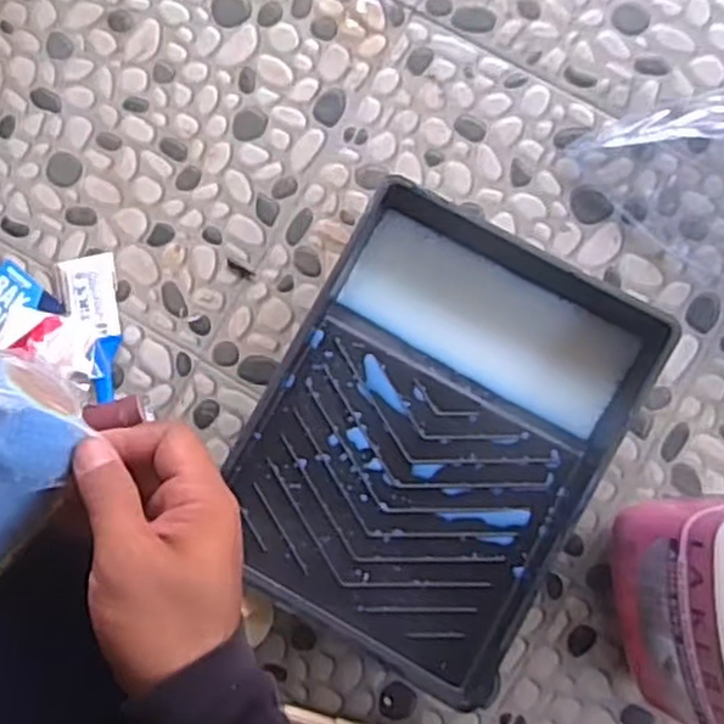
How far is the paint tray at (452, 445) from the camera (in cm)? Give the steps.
Endpoints: (533, 247), (331, 630)
Real span ~ 39.0 cm
Span in pixels = sqrt((533 - 331)**2 + (630 - 247)**2) = 433 px
Focal length ~ 830 px
Depth = focal length * real span / span in pixels = 830 * 39.0 / 433 = 74.8 cm
